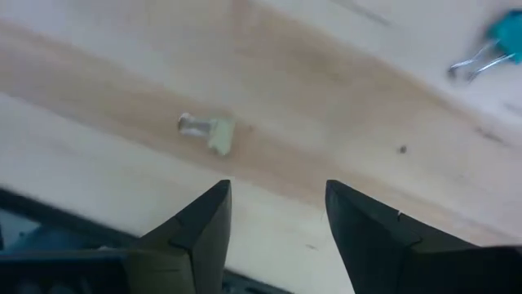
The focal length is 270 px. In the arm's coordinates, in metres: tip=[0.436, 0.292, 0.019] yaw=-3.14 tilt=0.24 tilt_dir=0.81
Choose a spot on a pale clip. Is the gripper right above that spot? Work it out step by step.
Pale clip: at (207, 130)
Going straight down, the gripper lands at: (288, 167)
Gap right in the image ≈ -0.037 m
Gap up in the image ≈ 0.017 m
Image right, in the arm's axes = (cos(yaw), sin(yaw)) = (cos(-3.14), sin(-3.14)) = (-1.000, -0.002)
Image up, in the arm's axes = (-sin(yaw), cos(yaw)) = (0.002, -1.000)
Move = gap right · image right + gap up · image up = -0.037 · (-1.000, -0.002) + 0.017 · (0.002, -1.000) = (0.037, -0.017) m
Goal = tip + move = (0.436, 0.292) + (0.037, -0.017) = (0.473, 0.275) m
Distance to move = √(0.037² + (-0.017)²) = 0.041 m
Lined up (within 0.02 m)? 0.041 ≥ 0.02, so no
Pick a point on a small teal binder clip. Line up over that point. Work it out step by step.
Small teal binder clip: at (489, 45)
Going straight down, the gripper lands at: (288, 167)
Gap right in the image ≈ 0.067 m
Gap up in the image ≈ 0.056 m
Image right, in the arm's axes = (cos(yaw), sin(yaw)) = (cos(-3.14), sin(-3.14)) = (-1.000, -0.002)
Image up, in the arm's axes = (-sin(yaw), cos(yaw)) = (0.002, -1.000)
Move = gap right · image right + gap up · image up = 0.067 · (-1.000, -0.002) + 0.056 · (0.002, -1.000) = (-0.067, -0.056) m
Goal = tip + move = (0.436, 0.292) + (-0.067, -0.056) = (0.369, 0.236) m
Distance to move = √((-0.067)² + (-0.056)²) = 0.087 m
Lined up to begin with (within 0.02 m)? 0.087 ≥ 0.02, so no
